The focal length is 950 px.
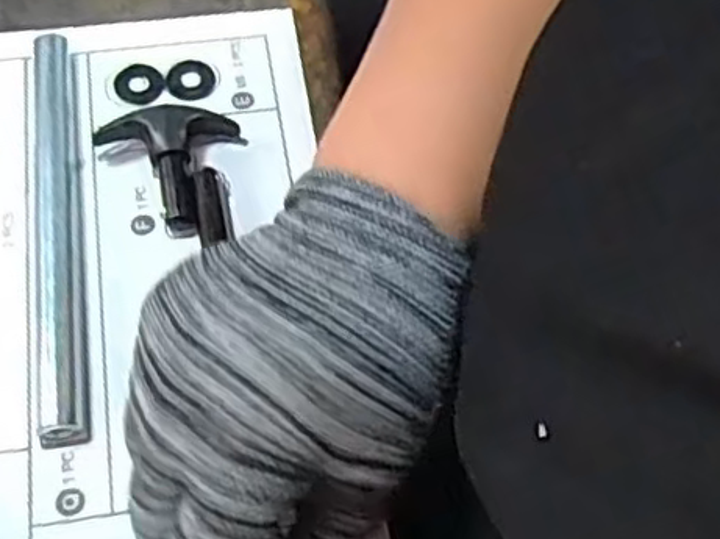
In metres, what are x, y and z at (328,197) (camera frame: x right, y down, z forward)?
(-0.009, -0.020, 0.270)

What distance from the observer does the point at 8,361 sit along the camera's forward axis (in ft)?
1.117

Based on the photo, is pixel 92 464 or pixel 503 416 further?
pixel 92 464

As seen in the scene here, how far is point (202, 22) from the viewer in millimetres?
425

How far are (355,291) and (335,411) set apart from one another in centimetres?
3.2

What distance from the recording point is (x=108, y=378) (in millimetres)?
342

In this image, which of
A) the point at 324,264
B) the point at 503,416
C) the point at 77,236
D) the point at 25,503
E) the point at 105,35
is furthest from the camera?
the point at 105,35

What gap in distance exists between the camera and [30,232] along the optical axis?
0.368m

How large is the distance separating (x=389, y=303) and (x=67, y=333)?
0.496 ft

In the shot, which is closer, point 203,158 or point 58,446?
point 58,446

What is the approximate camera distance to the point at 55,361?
34.3 centimetres

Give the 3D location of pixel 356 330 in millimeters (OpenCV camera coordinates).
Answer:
(-1, 16, 246)

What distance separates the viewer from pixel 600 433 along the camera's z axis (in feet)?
0.621

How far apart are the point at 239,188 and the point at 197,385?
15.8cm

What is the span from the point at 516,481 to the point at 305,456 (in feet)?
0.179

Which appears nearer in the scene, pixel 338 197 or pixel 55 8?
pixel 338 197

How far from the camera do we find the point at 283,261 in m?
0.262

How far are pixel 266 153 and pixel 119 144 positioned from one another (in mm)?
60

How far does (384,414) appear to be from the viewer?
24.8 centimetres

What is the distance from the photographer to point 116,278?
0.362m

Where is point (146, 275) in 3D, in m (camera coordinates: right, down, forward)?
(-0.083, 0.002, 0.365)

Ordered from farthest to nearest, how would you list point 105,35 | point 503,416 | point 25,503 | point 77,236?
1. point 105,35
2. point 77,236
3. point 25,503
4. point 503,416

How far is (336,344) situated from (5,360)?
0.513 ft
